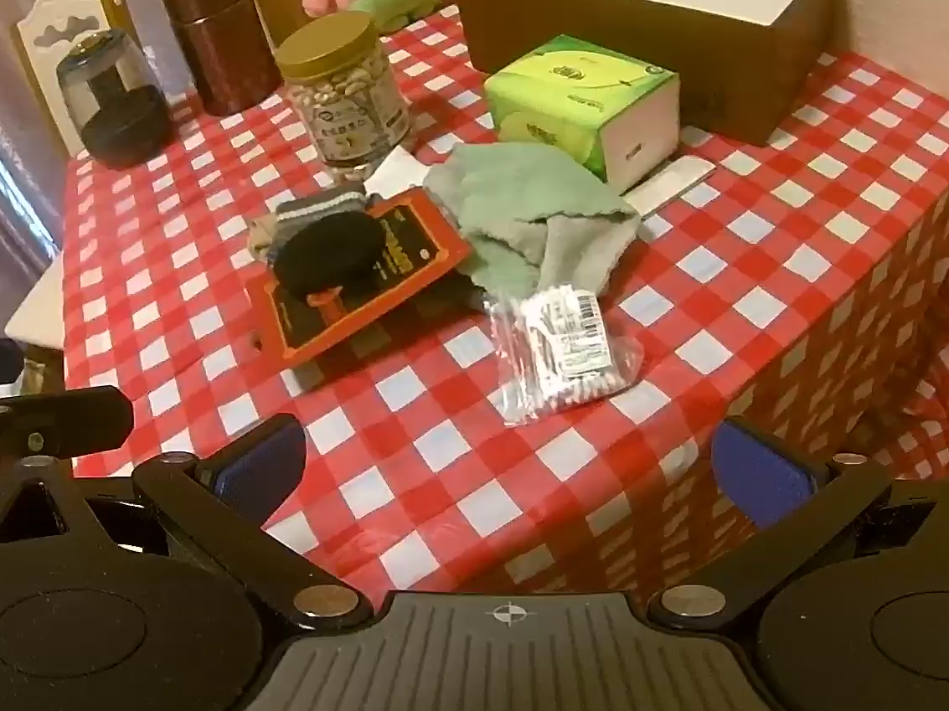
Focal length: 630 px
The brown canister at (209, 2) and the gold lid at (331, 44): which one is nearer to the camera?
The gold lid

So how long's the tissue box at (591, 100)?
15.8 cm

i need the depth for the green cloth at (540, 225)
43.1 cm

